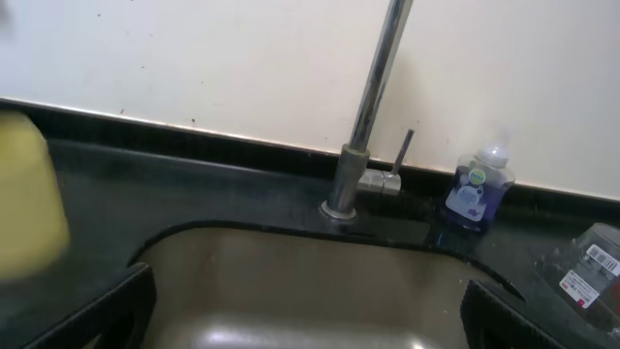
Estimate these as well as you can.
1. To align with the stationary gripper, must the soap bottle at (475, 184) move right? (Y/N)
N.
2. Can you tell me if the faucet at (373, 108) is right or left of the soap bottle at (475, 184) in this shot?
Left.
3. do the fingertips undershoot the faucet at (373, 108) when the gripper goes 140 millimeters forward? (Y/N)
Y.
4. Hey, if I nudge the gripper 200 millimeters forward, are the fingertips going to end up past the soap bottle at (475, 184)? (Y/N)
N.
